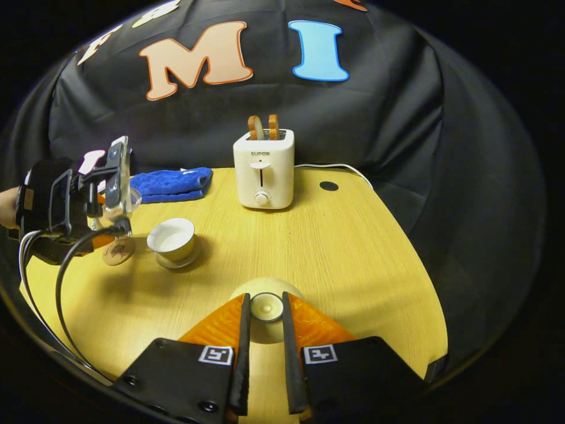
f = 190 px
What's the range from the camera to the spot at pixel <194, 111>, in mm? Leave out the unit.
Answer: 524
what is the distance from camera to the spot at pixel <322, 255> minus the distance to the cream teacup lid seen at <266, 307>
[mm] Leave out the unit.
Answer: 201
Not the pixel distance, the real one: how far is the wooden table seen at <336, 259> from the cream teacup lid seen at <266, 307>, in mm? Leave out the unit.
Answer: 220
